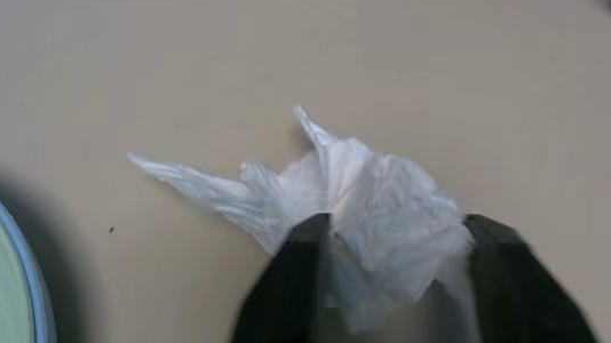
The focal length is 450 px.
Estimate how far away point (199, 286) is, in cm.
13.9
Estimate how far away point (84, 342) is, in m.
0.134
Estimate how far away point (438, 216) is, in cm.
11.9
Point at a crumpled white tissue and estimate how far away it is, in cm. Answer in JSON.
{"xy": [362, 207], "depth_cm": 12.6}
